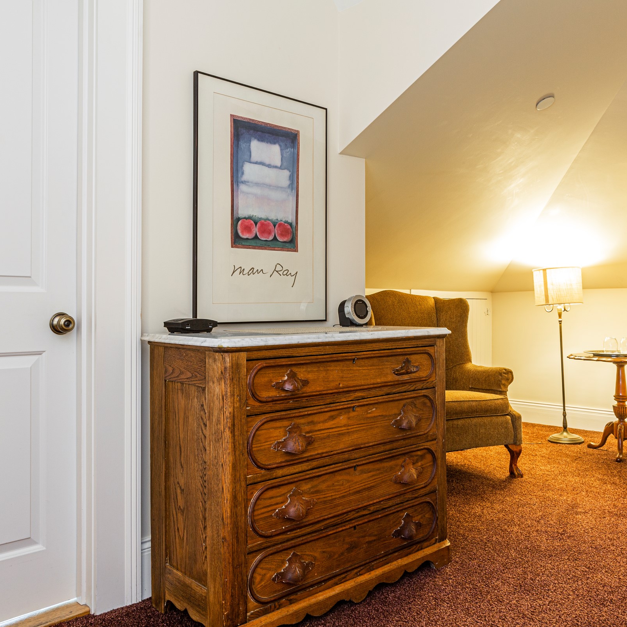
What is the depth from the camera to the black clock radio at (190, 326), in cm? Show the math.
Edge pixels: (163, 325), (217, 324)
Actual size across the line of sight ≈ 16.1 cm
Size in pixels = √((217 - 163)² + (325 - 324)²) = 54 px
Focal length ≈ 570 px
Depth = focal length · actual size / size in pixels = 570 · 16.1 / 54 = 169.9 cm
